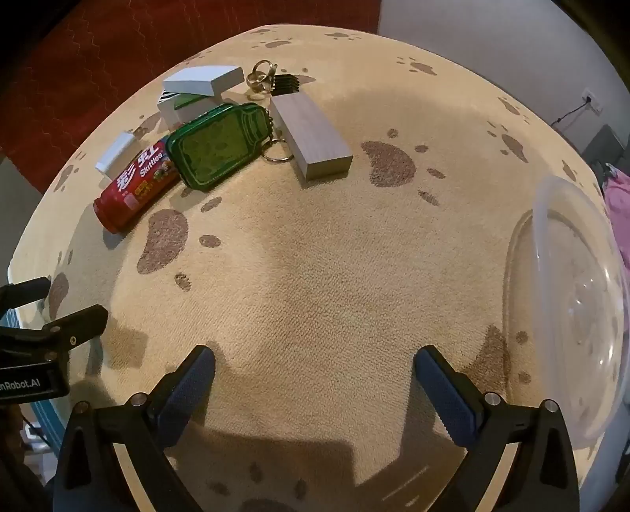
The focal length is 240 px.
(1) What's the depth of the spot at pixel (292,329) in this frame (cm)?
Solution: 11.3 centimeters
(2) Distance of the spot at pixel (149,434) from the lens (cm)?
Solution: 4.7 centimeters
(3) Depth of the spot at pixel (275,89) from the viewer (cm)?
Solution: 15.1 centimeters
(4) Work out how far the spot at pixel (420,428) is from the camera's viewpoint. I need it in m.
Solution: 0.097 meters
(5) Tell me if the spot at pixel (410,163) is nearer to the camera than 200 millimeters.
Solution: Yes
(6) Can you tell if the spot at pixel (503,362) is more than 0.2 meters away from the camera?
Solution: No
